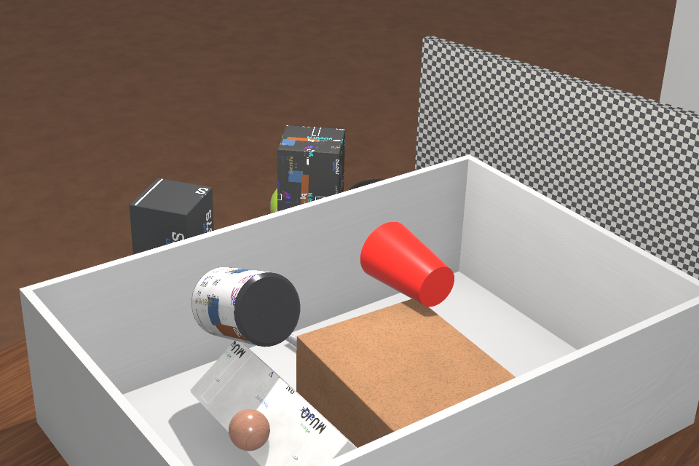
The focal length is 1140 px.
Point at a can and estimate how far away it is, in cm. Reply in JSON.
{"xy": [246, 306], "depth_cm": 111.2}
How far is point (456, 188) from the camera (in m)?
1.459
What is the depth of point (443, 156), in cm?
190.0
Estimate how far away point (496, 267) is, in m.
1.463
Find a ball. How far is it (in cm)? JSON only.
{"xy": [249, 429], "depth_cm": 107.5}
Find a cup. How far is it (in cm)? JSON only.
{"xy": [406, 264], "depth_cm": 126.5}
